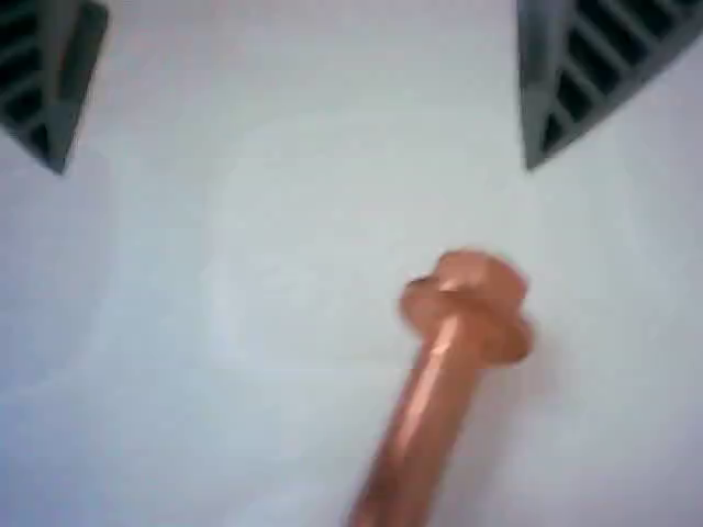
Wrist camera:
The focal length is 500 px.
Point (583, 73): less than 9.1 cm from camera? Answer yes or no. Yes
